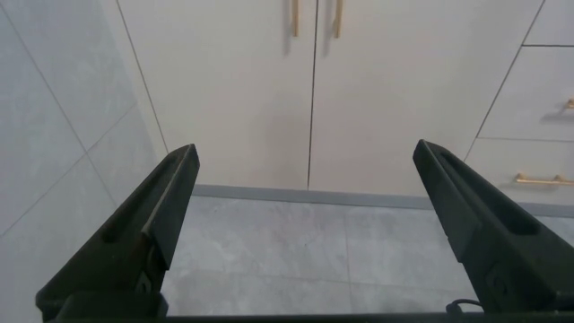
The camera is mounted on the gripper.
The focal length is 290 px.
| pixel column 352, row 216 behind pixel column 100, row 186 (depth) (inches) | 14 |
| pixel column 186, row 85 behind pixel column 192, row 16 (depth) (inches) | 4 |
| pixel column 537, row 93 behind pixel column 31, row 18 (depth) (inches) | 7 |
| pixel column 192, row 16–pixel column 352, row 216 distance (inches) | 29 |
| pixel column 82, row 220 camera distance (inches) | 24 |
